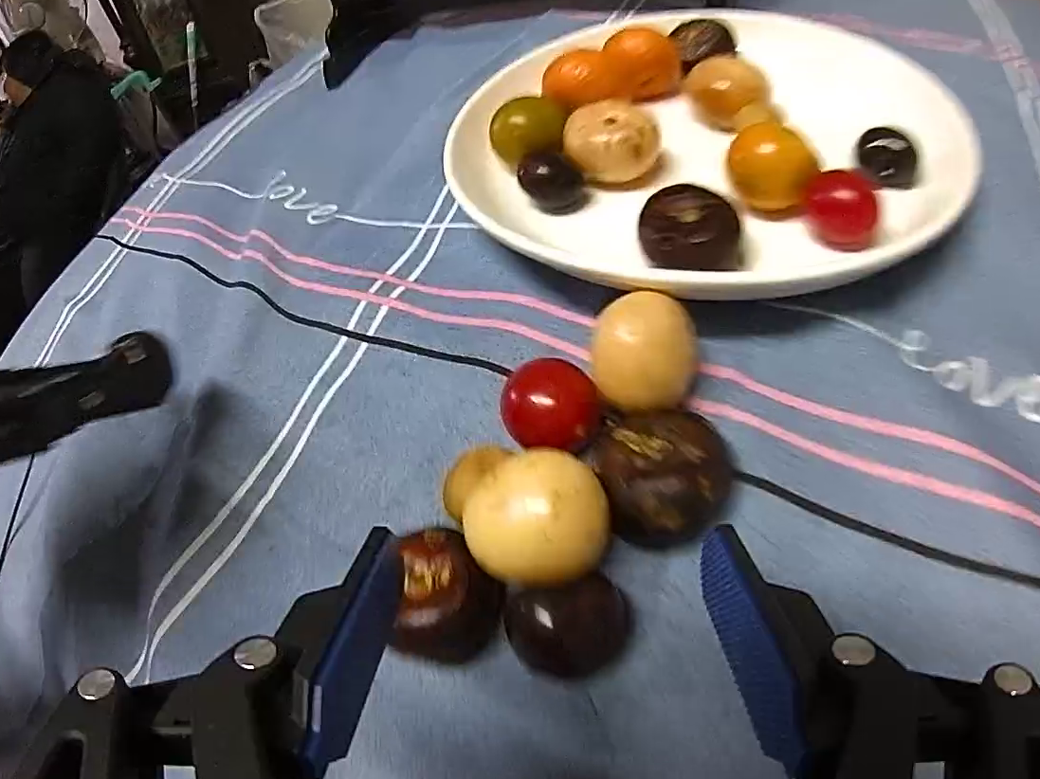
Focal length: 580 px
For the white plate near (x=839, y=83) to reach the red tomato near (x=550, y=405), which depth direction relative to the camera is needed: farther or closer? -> closer
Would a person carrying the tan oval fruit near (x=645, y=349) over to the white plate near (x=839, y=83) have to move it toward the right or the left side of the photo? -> right
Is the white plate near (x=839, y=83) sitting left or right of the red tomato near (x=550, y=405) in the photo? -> right
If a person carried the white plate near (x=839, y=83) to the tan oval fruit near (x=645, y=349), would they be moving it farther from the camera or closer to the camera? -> closer
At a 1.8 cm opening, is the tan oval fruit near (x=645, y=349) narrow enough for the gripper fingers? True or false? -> false
